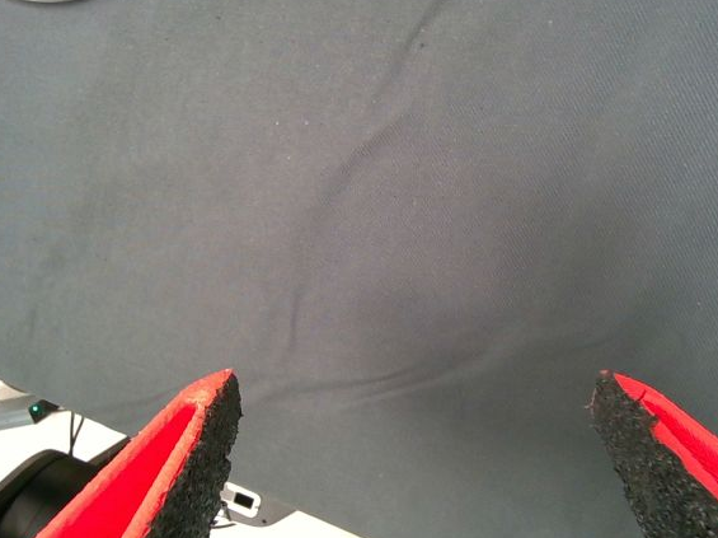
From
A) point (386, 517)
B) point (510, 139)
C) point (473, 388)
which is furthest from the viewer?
point (386, 517)

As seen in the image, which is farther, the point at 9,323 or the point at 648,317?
the point at 9,323

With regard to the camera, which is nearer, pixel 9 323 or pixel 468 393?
pixel 468 393

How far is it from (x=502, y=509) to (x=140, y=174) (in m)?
0.207

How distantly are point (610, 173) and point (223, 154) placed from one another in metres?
0.142

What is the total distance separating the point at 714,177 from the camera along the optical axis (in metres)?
0.163

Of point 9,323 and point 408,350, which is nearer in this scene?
point 408,350

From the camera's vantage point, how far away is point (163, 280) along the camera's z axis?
8.18 inches

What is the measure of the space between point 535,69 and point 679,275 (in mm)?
90

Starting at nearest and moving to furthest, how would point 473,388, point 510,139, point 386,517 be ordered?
point 510,139
point 473,388
point 386,517

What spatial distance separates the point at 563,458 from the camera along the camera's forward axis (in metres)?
0.199

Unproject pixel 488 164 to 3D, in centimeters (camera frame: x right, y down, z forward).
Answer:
(4.6, -3.7, 17.5)

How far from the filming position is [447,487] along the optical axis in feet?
0.695

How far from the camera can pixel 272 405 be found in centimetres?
21.6

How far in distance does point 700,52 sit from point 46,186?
248 mm

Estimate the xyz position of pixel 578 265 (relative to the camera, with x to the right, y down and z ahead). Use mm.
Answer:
(81, -1, 178)

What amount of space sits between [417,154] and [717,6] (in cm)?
10.5

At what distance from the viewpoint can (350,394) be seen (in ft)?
0.683

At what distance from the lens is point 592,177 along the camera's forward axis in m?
0.170

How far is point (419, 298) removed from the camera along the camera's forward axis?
192mm

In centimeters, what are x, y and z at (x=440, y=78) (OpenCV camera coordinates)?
(2.8, -6.6, 17.0)

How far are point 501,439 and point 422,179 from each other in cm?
11.2

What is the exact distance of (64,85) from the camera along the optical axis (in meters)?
0.193
